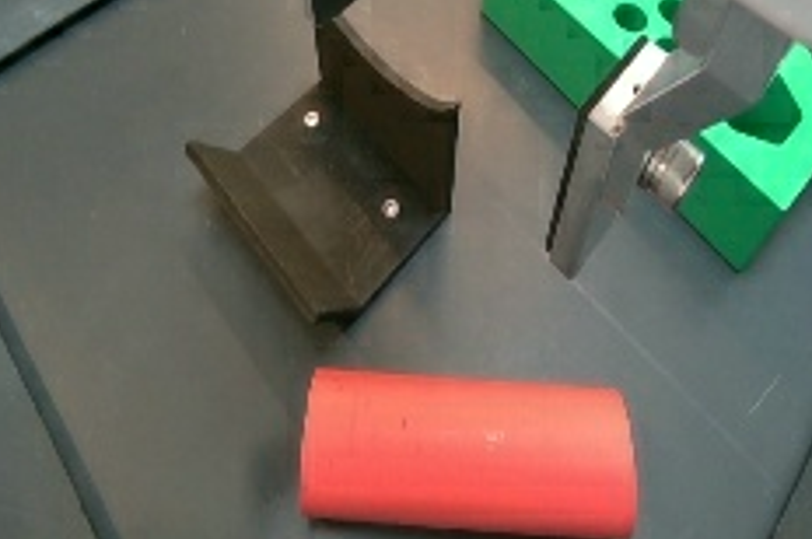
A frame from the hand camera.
depth reading for the fixture at [334, 176] (metres) = 0.347
the peg at [470, 453] length (metres) = 0.151
the fixture at [334, 176] / the peg at [470, 453] distance (metres) = 0.161
